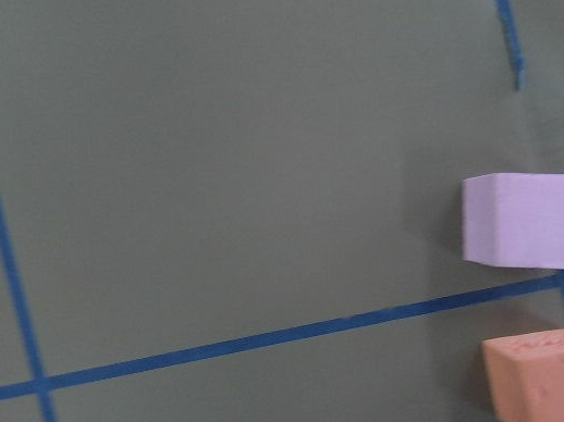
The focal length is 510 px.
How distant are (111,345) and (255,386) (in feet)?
0.379

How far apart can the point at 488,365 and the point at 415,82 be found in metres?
0.221

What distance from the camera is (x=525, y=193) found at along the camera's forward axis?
1.091ft

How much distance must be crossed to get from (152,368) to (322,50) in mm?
277

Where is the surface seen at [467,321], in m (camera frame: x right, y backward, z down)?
(0.142, -0.382, 0.085)

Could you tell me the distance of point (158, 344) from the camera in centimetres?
39.0

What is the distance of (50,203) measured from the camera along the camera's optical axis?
1.297 ft

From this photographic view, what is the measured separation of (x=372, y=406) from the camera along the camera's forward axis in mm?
383

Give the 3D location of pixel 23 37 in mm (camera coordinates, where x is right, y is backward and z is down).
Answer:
(-200, -399, -134)

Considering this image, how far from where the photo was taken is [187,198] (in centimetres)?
39.2

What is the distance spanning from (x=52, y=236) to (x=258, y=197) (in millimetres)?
162

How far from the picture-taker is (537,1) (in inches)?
15.29

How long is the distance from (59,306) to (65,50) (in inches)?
7.78

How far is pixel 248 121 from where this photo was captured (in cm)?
39.2

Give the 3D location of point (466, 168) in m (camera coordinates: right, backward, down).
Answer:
(0.142, -0.387, -0.033)

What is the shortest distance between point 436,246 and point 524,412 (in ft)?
0.421

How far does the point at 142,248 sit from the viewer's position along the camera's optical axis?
1.286ft

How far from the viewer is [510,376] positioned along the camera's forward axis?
33.5cm
